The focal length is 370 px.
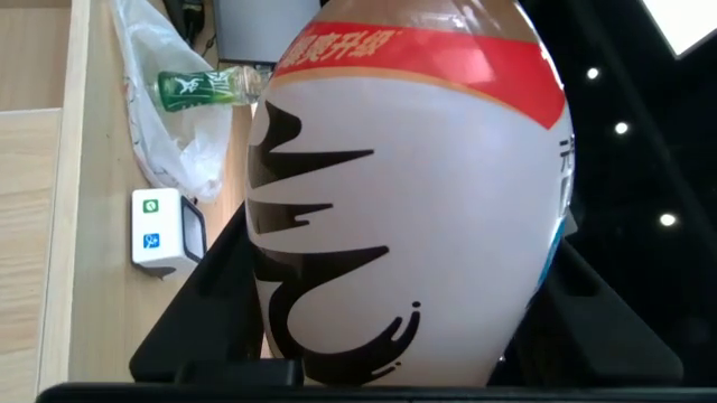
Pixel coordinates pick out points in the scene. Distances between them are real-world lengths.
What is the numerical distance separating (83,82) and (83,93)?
14mm

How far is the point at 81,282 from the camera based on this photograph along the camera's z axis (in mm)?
328

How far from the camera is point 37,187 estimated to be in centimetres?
32.8

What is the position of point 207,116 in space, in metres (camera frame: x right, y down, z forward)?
(-0.310, -0.175, 0.759)

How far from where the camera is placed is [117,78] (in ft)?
1.594

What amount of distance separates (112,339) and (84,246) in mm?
97

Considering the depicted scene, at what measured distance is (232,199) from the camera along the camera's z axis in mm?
907

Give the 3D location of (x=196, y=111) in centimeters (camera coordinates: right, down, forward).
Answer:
(-32.8, -18.4, 74.8)

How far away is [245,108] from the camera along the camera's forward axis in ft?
3.288

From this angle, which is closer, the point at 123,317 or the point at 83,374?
the point at 83,374

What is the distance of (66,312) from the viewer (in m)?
0.301

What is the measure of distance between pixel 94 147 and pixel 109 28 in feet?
0.656

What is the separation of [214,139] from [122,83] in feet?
0.918

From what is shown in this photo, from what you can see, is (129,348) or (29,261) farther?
(129,348)

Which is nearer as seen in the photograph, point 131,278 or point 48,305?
point 48,305

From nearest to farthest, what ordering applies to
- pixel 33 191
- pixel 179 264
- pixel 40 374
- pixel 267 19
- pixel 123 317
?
pixel 40 374, pixel 33 191, pixel 123 317, pixel 179 264, pixel 267 19

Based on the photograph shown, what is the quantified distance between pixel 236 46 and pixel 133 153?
0.546 meters

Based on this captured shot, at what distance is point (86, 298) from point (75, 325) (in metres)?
0.028

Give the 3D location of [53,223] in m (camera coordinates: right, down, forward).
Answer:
(-0.263, 0.019, 0.315)

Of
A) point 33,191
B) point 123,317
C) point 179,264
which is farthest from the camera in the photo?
point 179,264

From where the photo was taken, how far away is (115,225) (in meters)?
0.412

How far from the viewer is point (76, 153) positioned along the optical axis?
1.177ft

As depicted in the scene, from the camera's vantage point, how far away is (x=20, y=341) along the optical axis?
27.7 cm
